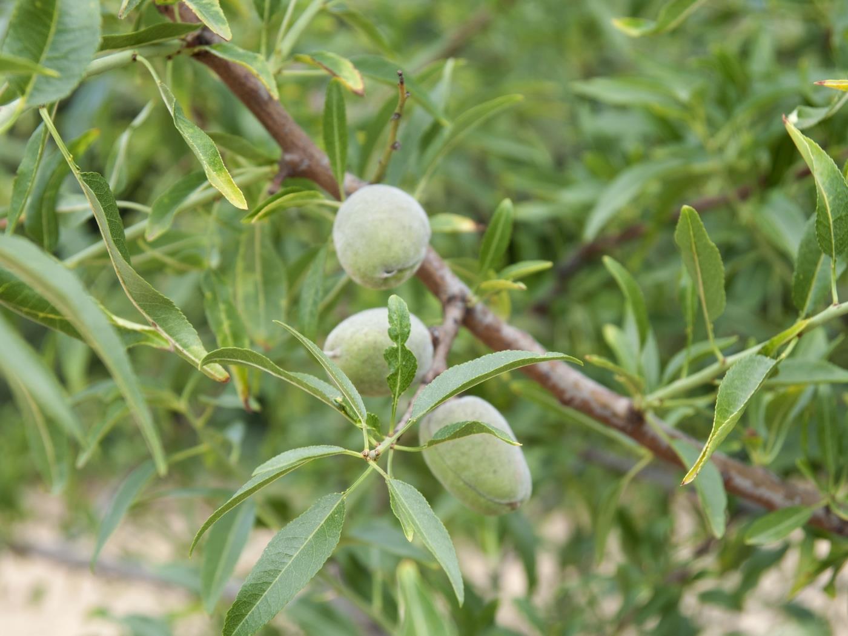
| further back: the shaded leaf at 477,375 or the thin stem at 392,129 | thin stem |
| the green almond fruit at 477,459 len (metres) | 0.035 |
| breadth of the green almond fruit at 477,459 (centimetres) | 2.4 |
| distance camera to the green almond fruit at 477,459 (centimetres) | 32.7 |
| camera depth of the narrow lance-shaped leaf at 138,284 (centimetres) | 29.0 |
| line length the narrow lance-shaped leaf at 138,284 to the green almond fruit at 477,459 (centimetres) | 10.3 |
